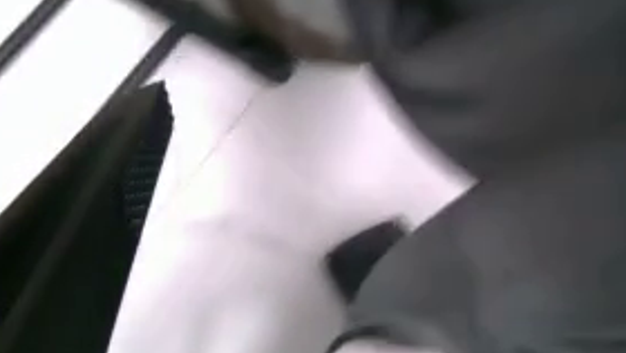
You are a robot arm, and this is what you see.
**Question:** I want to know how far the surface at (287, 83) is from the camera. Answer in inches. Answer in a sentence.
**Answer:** The surface at (287, 83) lies at roughly 33.7 inches from the camera.

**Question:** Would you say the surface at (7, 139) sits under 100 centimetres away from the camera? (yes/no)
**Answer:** yes

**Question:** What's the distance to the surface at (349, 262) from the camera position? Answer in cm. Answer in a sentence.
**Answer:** The distance between the lens and the surface at (349, 262) is 76.6 centimetres.

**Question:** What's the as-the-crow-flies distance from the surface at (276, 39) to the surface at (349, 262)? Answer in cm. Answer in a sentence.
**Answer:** The actual distance between the surface at (276, 39) and the surface at (349, 262) is close to 25.9 centimetres.

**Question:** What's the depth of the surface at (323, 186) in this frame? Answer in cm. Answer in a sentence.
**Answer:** Looking through the camera, the surface at (323, 186) is about 81.6 centimetres away.

